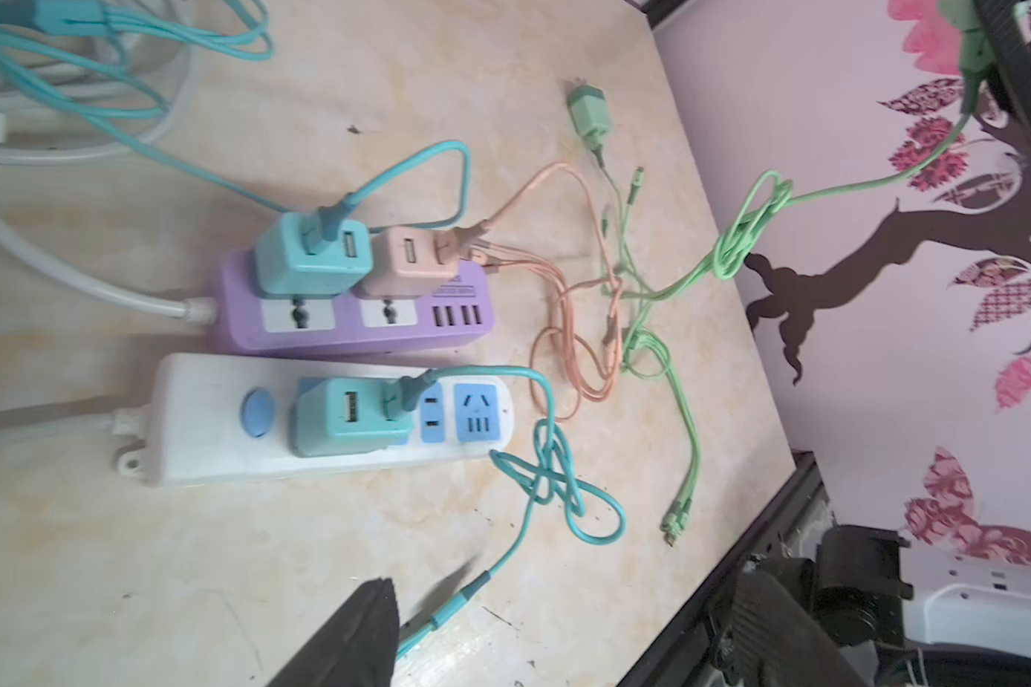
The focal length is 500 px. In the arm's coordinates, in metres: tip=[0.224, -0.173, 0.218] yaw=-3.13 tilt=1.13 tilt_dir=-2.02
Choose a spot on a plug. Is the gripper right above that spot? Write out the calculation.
Plug: pixel (344, 422)
Where the gripper would land: (242, 603)
Offset right in the picture ~ 0.003 m
Offset up in the picture ~ 0.063 m
Picture right, in the arm's axes = (cos(yaw), sin(yaw)) = (cos(-3.13), sin(-3.13)) = (-1.000, -0.012)
Picture up, in the arm's axes = (-sin(yaw), cos(yaw)) = (0.012, -1.000)
Move = offset right * picture right + offset up * picture up = 0.003 * (-1.000, -0.012) + 0.063 * (0.012, -1.000) = (-0.002, -0.063) m
New position = tip + move = (0.224, -0.173) + (-0.002, -0.063) = (0.222, -0.236) m
Length of the move = sqrt((-0.002)**2 + (-0.063)**2) = 0.063 m
Lined up (within 0.02 m)? 0.063 >= 0.02, so no
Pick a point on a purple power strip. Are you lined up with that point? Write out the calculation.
Purple power strip: pixel (265, 327)
Where the gripper would land: (242, 603)
Offset right in the picture ~ -0.028 m, ignoring height (the point only appears right of the landing spot because of the viewpoint)
Offset up in the picture ~ 0.110 m
Picture right, in the arm's axes = (cos(yaw), sin(yaw)) = (cos(-3.13), sin(-3.13)) = (-1.000, -0.012)
Picture up, in the arm's axes = (-sin(yaw), cos(yaw)) = (0.012, -1.000)
Move = offset right * picture right + offset up * picture up = -0.028 * (-1.000, -0.012) + 0.110 * (0.012, -1.000) = (0.029, -0.110) m
New position = tip + move = (0.224, -0.173) + (0.029, -0.110) = (0.253, -0.283) m
Length of the move = sqrt(0.029**2 + (-0.110)**2) = 0.114 m
Lined up (within 0.02 m)? 0.114 >= 0.02, so no
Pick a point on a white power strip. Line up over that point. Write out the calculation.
White power strip: pixel (205, 447)
Where the gripper would land: (242, 603)
Offset right in the picture ~ -0.036 m
Offset up in the picture ~ 0.055 m
Picture right, in the arm's axes = (cos(yaw), sin(yaw)) = (cos(-3.13), sin(-3.13)) = (-1.000, -0.012)
Picture up, in the arm's axes = (-sin(yaw), cos(yaw)) = (0.012, -1.000)
Move = offset right * picture right + offset up * picture up = -0.036 * (-1.000, -0.012) + 0.055 * (0.012, -1.000) = (0.037, -0.055) m
New position = tip + move = (0.224, -0.173) + (0.037, -0.055) = (0.261, -0.228) m
Length of the move = sqrt(0.037**2 + (-0.055)**2) = 0.066 m
Lined up before the move (within 0.02 m)? 0.066 >= 0.02, so no
